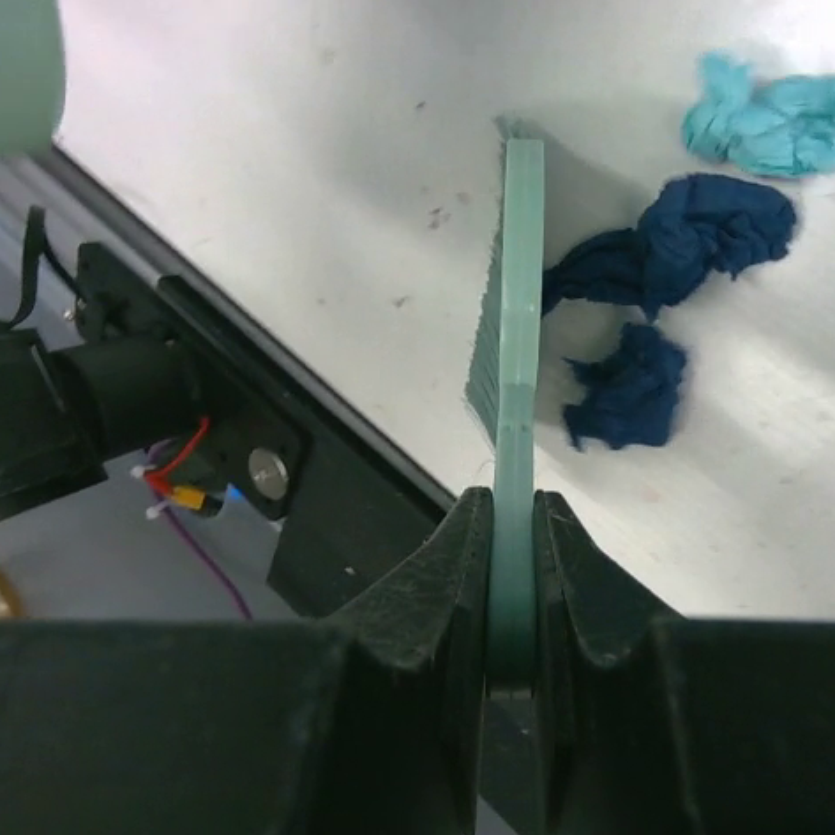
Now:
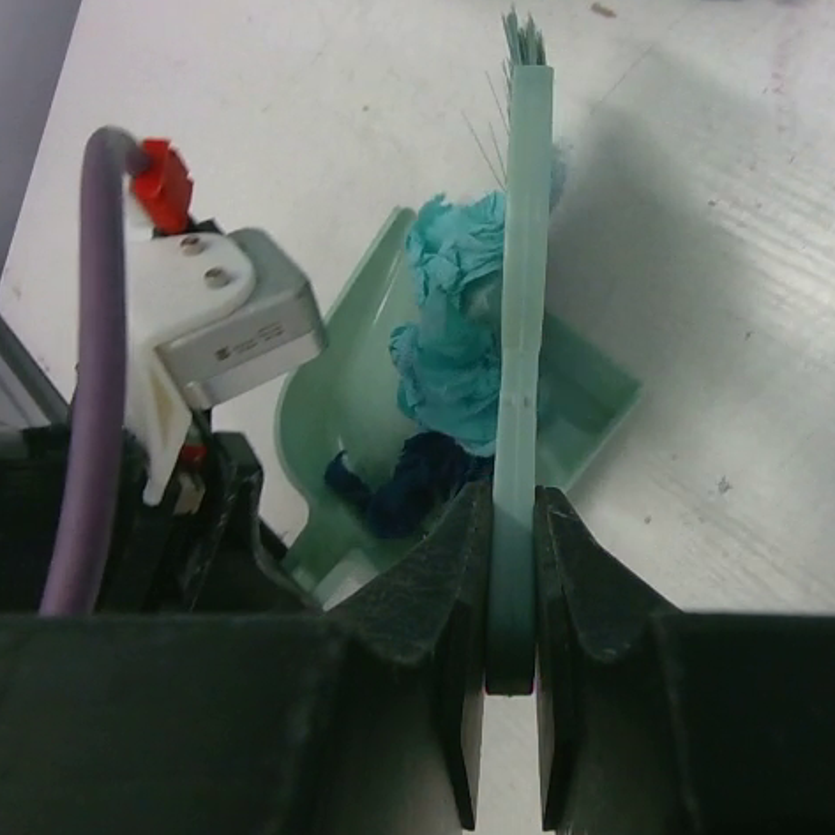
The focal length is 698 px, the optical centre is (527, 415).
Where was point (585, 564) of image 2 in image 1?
on the gripper
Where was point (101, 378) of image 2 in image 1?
moved
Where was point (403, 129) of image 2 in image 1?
out of view
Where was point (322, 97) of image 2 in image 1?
out of view
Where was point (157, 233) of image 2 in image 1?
moved
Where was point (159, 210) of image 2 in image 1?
moved
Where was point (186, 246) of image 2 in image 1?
moved
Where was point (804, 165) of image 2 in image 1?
out of view
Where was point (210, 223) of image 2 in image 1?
moved
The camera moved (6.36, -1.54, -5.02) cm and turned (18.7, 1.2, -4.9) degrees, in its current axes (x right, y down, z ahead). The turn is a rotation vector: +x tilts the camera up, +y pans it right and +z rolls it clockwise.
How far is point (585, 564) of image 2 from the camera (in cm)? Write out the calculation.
In image 1: it moves with the camera, so can't triangulate
Depth ≈ 9.9 cm
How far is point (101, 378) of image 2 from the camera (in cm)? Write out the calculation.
In image 1: it moved, so can't triangulate
Depth ≈ 13.2 cm
